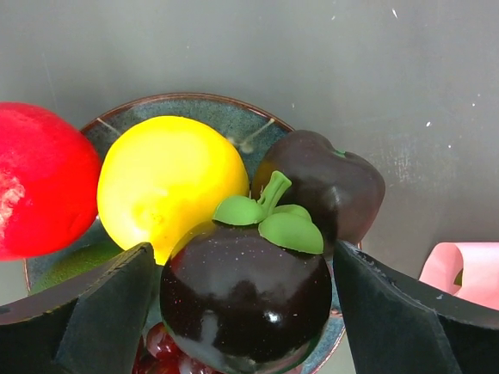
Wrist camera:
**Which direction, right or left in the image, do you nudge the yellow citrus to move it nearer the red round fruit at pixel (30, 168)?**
Left

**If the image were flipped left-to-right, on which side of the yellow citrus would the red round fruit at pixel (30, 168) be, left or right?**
Right

